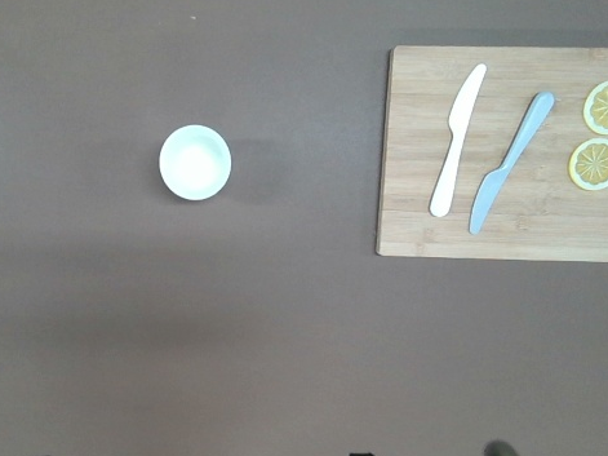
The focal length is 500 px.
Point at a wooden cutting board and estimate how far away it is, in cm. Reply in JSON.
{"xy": [545, 218], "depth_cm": 58.6}
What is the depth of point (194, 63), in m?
0.584
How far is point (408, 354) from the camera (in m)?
0.637
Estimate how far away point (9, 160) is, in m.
0.614
